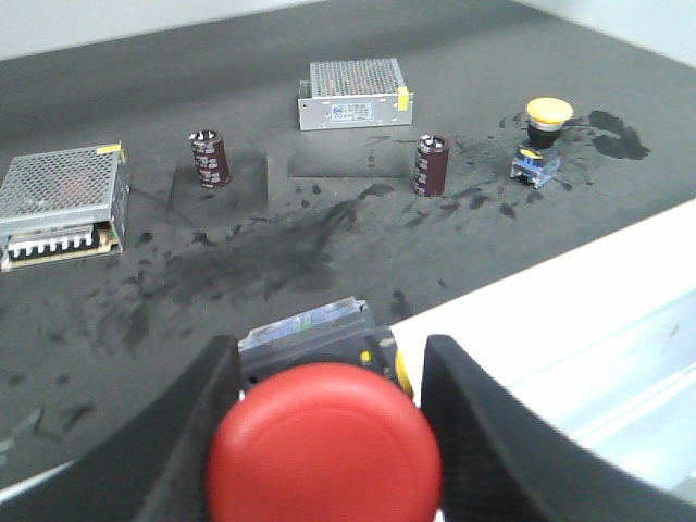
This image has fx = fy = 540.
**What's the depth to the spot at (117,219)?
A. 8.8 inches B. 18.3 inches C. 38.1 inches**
B.

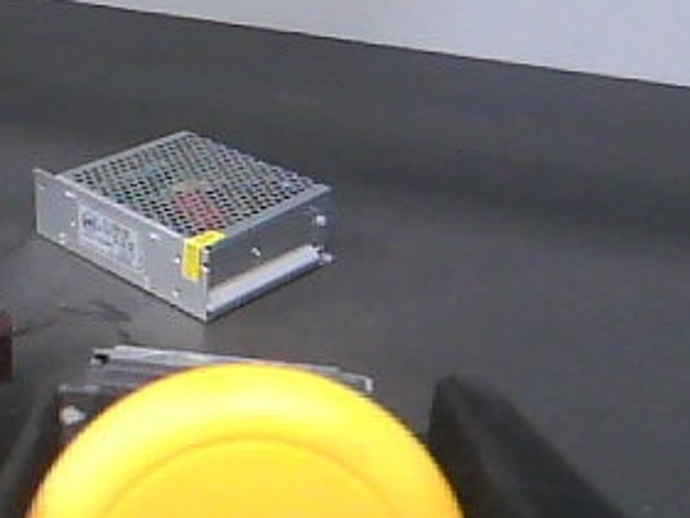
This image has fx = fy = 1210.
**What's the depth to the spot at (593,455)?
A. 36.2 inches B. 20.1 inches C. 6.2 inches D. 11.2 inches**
B.

